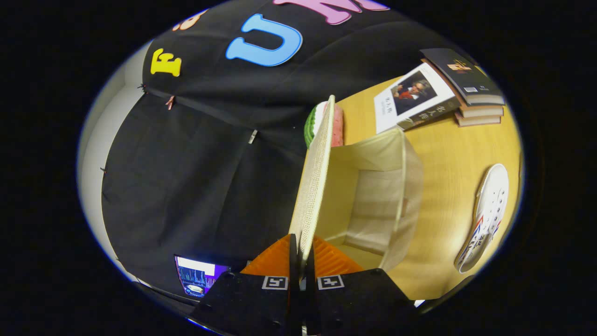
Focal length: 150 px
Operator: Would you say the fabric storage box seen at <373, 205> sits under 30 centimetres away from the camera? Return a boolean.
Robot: False
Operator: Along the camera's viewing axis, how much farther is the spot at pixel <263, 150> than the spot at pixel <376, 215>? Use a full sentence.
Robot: The offset in depth of the spot at pixel <263, 150> relative to the spot at pixel <376, 215> is 67.6 centimetres.
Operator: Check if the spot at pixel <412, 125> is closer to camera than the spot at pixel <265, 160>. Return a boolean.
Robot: True
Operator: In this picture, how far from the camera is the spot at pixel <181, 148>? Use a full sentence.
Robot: From the viewpoint of this photo, the spot at pixel <181, 148> is 72.1 centimetres away.
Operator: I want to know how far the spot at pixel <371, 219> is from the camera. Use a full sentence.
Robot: The image puts the spot at pixel <371, 219> at a depth of 38.0 centimetres.
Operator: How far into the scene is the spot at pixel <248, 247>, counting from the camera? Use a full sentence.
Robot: Judging by eye, the spot at pixel <248, 247> is 91.5 centimetres from the camera.
